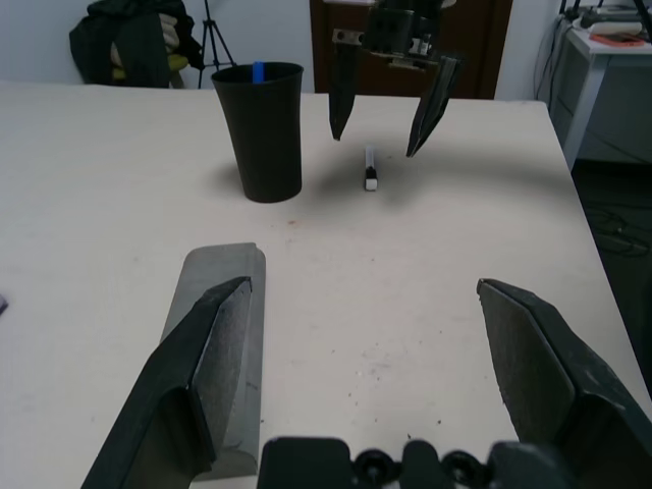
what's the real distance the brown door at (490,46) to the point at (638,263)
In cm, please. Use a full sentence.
A straight line from the brown door at (490,46) to the point at (638,263) would be 110.3 centimetres long.
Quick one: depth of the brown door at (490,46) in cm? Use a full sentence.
From the look of it, the brown door at (490,46) is 179.3 centimetres from the camera.
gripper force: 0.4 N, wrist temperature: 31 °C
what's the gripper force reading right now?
0.4 N
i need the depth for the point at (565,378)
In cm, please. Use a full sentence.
The camera sees the point at (565,378) at a depth of 7.3 centimetres.
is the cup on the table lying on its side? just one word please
no
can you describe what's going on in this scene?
a pale table has a black cup with something blue in it, a small white and black marker-like item, and a flat grey strip on it. dark gripper fingers show at the bottom, and another two-fingered gripper hangs over the far side of the table. behind it there's a brown door, a tripod and some dark fabric piled up.
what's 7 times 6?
it's 42
